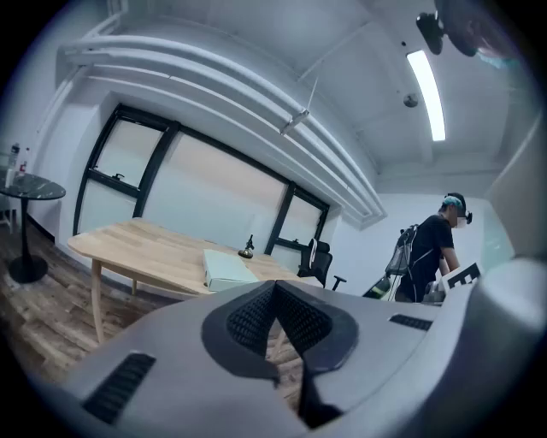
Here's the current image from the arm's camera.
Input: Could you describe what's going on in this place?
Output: This is a room with white walls, exposed pipes near the ceiling and dark-framed windows, seen through a fisheye lens. A light wooden table stands near the windows, with a small round dark table off to the left. On the right, a person in dark clothes with a backpack and something worn on their head is leaning forward.
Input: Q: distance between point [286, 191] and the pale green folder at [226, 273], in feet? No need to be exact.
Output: About 5 feet
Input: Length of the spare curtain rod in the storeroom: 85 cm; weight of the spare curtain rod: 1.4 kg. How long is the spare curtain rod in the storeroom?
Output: The spare curtain rod is 85 cm long.
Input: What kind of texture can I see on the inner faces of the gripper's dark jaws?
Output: The inner faces have a fine, grid-like textured pattern.
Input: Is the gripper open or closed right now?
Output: It's open.
